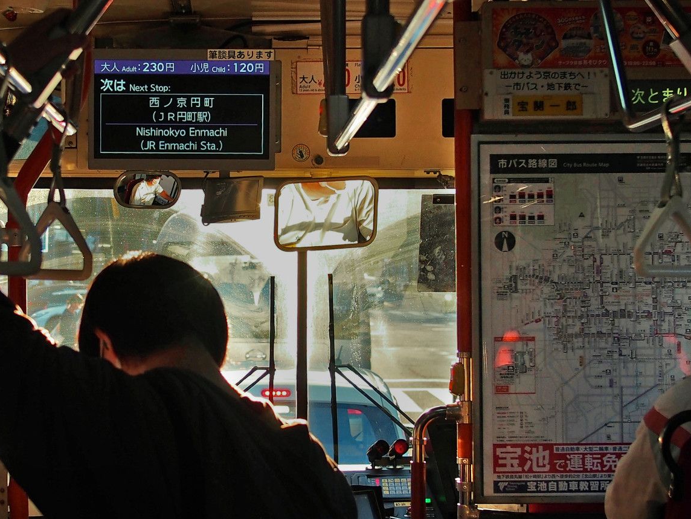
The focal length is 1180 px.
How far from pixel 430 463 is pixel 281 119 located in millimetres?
1869

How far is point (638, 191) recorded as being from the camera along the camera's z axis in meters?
3.73

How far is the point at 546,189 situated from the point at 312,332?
7.93 ft

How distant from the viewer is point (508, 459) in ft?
12.1

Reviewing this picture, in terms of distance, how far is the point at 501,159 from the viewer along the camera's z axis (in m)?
3.70

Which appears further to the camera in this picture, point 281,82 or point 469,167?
point 281,82

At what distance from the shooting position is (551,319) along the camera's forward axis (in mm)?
3690

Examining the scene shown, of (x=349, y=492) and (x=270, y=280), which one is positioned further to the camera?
(x=270, y=280)

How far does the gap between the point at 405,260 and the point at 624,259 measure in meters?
2.23

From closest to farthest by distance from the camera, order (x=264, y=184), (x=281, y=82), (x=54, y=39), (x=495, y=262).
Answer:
(x=54, y=39) → (x=495, y=262) → (x=281, y=82) → (x=264, y=184)

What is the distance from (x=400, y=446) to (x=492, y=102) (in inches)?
88.1

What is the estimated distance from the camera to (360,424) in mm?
6013

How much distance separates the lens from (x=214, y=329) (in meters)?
2.06

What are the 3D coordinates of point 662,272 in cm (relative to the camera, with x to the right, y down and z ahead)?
(59, 2, 228)

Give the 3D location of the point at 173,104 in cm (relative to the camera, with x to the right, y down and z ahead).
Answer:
(-59, -53, 404)

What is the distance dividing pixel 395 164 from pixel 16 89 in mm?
3932

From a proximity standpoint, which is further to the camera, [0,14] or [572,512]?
[0,14]

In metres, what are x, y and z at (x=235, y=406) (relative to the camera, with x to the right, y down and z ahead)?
(-0.18, 0.24, 1.90)

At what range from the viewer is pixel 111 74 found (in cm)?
405

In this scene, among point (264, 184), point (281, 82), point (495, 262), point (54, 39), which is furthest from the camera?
point (264, 184)

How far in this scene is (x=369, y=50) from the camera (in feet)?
6.76

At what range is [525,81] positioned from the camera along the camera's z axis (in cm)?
369

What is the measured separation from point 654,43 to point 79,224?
322 cm
